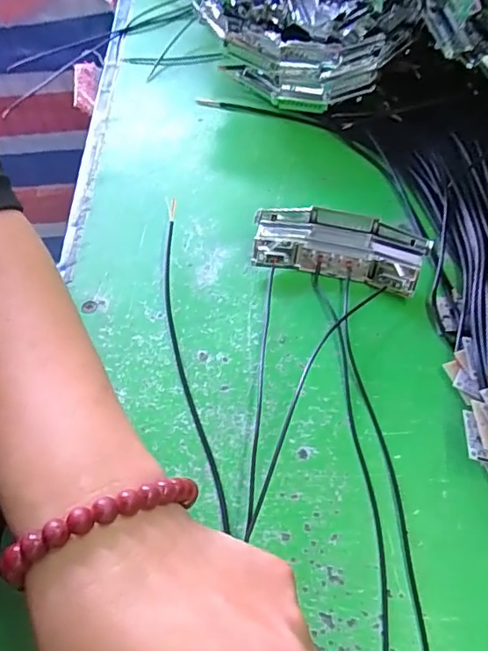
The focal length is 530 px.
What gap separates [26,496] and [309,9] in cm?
41.3

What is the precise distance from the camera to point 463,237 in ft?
1.075

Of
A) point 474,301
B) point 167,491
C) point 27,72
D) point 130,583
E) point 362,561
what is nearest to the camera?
point 130,583

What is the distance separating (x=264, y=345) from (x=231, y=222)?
0.100 m

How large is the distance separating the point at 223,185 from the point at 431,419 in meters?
0.212

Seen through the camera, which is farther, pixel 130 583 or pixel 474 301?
pixel 474 301

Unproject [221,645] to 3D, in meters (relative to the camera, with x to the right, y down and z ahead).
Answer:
(-0.006, 0.090, 0.147)

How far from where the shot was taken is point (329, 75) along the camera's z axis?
0.392 m

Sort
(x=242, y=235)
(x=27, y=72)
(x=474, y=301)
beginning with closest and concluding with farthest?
(x=474, y=301), (x=242, y=235), (x=27, y=72)

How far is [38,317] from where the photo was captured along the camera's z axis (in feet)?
0.720

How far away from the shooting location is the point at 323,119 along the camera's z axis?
15.81 inches

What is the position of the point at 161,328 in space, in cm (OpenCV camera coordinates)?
(-4.8, 0.2, 30.9)

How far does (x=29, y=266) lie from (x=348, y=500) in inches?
7.12

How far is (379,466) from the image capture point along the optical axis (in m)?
0.257

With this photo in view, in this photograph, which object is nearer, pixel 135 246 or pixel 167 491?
pixel 167 491

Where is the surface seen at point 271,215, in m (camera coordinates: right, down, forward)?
(0.016, -0.065, 0.321)

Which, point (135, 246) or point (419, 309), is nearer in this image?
point (419, 309)

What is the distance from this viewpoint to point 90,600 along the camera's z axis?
5.81 inches

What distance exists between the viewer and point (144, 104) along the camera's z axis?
0.432 metres

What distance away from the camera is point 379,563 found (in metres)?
0.230

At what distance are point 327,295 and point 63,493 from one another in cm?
19.7

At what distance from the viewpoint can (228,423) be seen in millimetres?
271

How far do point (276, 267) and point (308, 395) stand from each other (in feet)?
0.277
